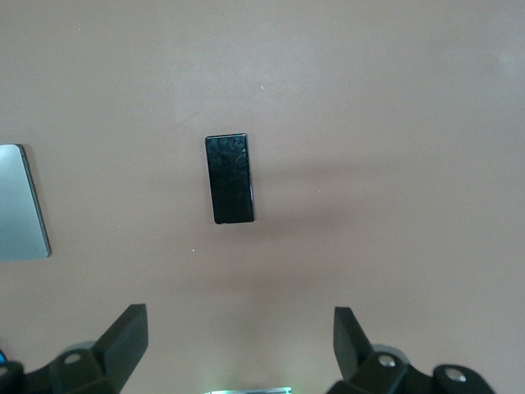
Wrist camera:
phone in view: yes
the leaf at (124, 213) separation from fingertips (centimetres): not found
